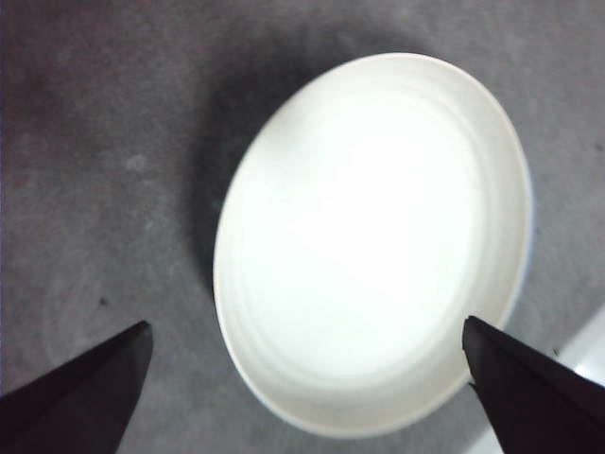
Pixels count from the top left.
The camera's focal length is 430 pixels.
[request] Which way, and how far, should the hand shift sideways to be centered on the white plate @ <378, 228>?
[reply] right by 0.040 metres
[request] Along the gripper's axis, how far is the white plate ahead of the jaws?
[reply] 0.131 metres
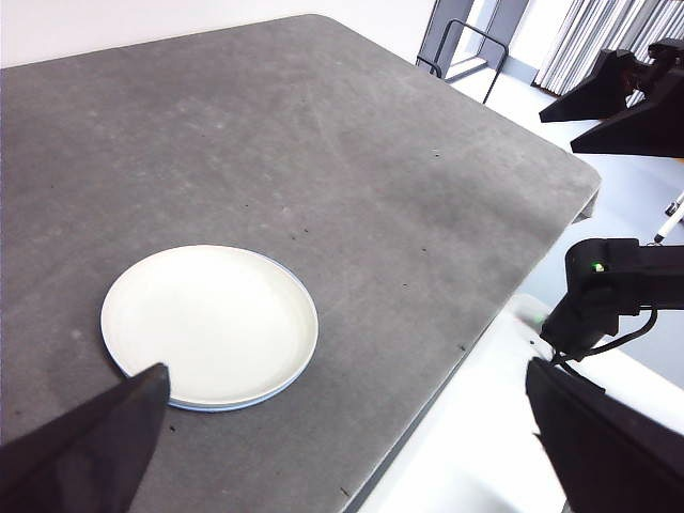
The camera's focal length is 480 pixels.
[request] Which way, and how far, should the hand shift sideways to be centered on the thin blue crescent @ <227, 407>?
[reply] left by 0.113 metres
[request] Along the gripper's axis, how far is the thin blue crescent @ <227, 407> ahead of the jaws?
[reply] 0.262 metres
